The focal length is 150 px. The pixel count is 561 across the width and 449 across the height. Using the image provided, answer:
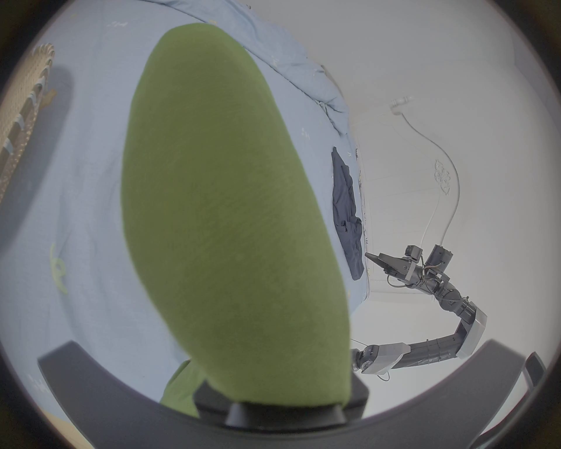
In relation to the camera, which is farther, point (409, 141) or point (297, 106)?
point (409, 141)

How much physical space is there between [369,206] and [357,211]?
0.194 m

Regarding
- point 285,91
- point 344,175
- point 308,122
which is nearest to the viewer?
point 285,91

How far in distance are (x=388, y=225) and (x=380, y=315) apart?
0.564 m

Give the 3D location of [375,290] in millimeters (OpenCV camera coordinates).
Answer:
(607, 422, 818)

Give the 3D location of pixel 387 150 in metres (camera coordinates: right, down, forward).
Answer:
(0.753, -0.524, 0.860)

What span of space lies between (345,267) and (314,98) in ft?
2.526

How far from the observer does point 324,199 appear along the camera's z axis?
49.5cm

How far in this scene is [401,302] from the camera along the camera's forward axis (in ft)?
2.239

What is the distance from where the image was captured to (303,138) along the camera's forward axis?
443mm

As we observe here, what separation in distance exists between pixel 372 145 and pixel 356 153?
131 millimetres

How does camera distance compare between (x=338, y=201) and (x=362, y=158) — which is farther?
(x=362, y=158)

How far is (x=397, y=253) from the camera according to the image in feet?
2.522

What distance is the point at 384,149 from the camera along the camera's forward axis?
2.877 ft

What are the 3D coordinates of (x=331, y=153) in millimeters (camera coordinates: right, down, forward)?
(229, -314, 617)

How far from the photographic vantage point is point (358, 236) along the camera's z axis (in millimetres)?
643

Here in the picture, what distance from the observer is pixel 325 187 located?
52.1 cm

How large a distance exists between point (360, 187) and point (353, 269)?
0.604m

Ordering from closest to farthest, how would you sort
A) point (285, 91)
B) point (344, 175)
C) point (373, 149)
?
point (285, 91) < point (344, 175) < point (373, 149)

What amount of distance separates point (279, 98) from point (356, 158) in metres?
0.822

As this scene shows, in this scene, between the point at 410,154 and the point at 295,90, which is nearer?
the point at 295,90

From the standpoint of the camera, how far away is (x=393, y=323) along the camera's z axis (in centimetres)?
66.9

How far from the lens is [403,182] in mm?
780
